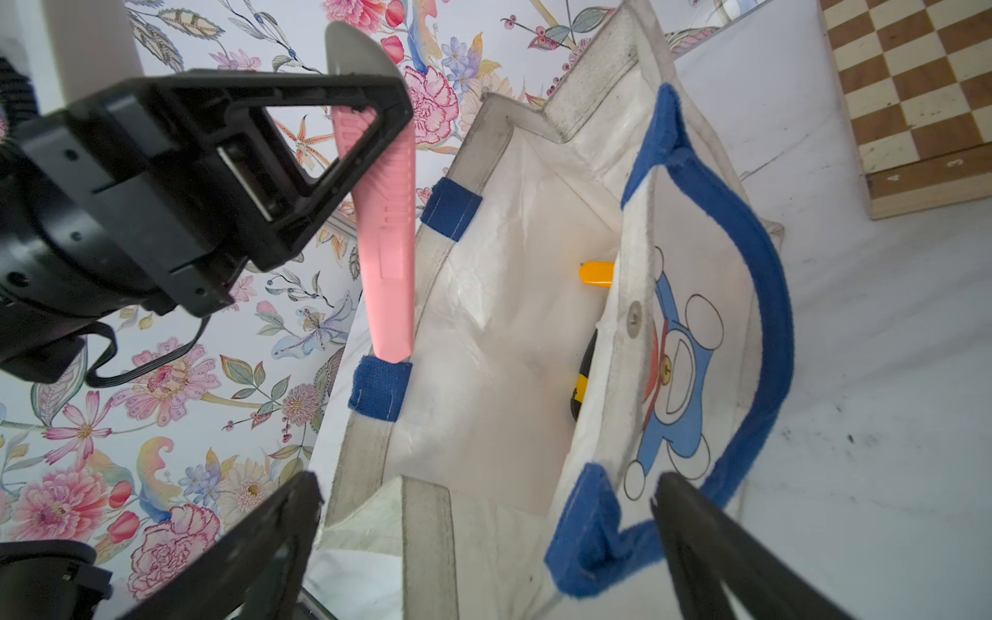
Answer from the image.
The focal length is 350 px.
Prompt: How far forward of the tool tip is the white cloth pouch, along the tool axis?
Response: 68 mm forward.

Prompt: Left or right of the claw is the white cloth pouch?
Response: Right, I think.

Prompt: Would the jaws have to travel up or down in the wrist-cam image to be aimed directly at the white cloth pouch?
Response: It's down.

